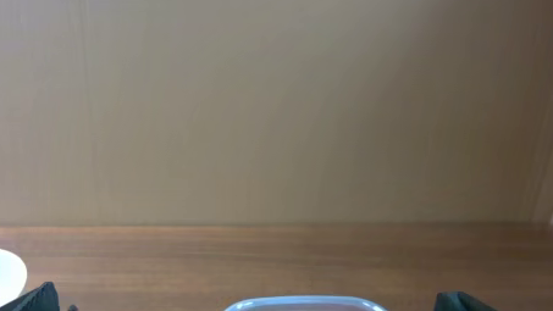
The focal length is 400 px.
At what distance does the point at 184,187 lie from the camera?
0.642m

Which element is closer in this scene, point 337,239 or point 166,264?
point 166,264

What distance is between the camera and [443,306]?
9.6 cm

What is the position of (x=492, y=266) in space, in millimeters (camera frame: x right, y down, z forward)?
(304, 157, 572)

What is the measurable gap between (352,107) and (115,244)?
422mm

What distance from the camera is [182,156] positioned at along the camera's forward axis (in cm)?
62.6

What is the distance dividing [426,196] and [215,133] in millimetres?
372

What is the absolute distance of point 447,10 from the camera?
597mm

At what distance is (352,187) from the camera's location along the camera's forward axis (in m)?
0.669

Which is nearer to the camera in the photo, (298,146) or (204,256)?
(204,256)

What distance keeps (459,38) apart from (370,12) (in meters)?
0.143

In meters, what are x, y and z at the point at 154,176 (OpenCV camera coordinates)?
(-0.199, 0.034, 0.631)

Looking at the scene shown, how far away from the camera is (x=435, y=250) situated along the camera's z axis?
610 millimetres

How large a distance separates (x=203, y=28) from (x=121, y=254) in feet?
1.148

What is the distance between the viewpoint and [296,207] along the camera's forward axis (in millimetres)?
671

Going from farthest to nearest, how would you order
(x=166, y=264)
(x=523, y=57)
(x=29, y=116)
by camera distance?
(x=523, y=57)
(x=29, y=116)
(x=166, y=264)

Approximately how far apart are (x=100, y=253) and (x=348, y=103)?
437 millimetres

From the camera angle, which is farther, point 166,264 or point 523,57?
point 523,57

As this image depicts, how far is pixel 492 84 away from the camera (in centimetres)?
63.8

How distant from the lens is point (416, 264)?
22.46 inches

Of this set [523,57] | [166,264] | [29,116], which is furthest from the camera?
[523,57]

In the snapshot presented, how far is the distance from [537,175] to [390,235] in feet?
0.918

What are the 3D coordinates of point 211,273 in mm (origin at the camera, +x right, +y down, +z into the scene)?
(-88, 160, 528)
